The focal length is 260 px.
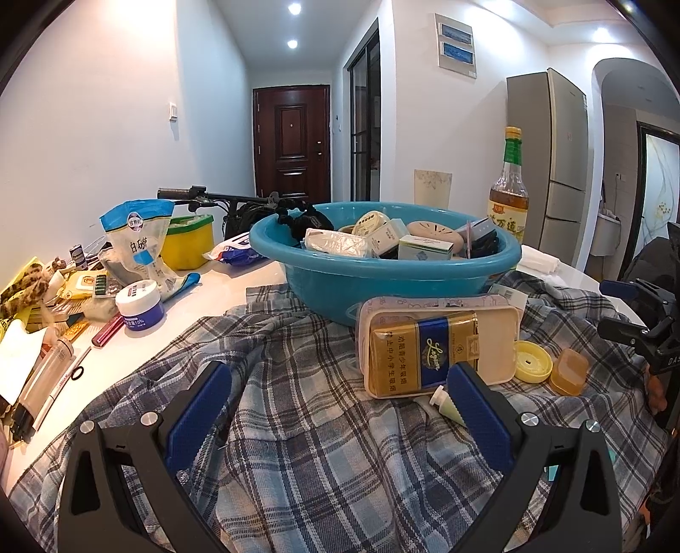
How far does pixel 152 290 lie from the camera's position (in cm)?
28.3

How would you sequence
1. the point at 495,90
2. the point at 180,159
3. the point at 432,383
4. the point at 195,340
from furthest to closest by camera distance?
the point at 495,90 > the point at 180,159 > the point at 195,340 > the point at 432,383

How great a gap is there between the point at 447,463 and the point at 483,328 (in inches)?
4.63

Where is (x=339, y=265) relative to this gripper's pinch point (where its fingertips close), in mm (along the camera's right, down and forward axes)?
(0, -51, 64)

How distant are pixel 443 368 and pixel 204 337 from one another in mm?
247

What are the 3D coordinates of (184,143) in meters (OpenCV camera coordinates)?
(-0.891, -0.821, 1.138)

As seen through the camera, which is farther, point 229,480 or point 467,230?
point 467,230

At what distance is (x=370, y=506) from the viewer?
0.118 meters

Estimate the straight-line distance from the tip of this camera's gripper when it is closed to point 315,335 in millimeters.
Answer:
136

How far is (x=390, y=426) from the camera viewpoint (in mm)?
166

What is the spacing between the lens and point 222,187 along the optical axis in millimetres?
2014

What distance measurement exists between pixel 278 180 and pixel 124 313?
400.4cm

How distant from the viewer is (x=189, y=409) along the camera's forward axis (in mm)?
69

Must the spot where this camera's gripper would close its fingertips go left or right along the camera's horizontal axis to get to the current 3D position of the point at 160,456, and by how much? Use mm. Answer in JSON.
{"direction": "left", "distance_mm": 48}

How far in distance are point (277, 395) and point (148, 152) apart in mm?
1170

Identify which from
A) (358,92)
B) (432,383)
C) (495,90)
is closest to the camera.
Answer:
(432,383)

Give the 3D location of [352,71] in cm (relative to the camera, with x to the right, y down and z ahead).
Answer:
(15.9, -256.8, 233.0)

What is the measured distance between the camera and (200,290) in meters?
0.378

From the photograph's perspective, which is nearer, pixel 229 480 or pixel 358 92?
pixel 229 480

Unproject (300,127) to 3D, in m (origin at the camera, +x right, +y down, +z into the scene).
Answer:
(-0.601, -2.459, 3.469)

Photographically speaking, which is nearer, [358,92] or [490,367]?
[490,367]

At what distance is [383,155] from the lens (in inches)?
65.79

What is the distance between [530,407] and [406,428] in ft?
0.385

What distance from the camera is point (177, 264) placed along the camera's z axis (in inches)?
17.17

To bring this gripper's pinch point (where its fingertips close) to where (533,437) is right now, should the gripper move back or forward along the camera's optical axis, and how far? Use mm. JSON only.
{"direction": "back", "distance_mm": 79}

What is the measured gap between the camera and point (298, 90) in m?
3.154

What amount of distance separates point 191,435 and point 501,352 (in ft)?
0.785
